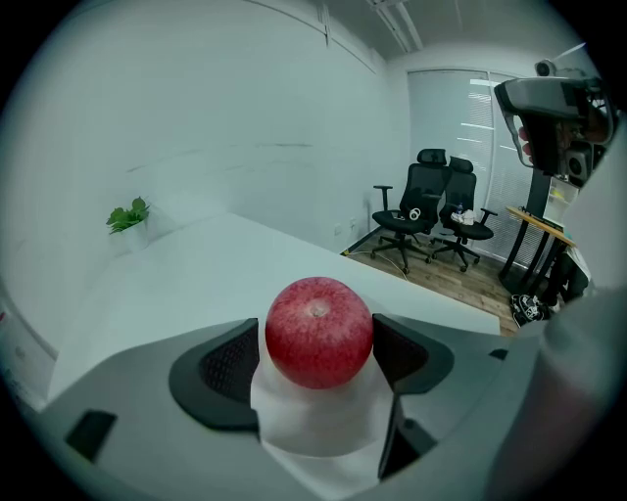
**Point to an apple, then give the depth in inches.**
318,333, 2.5 inches

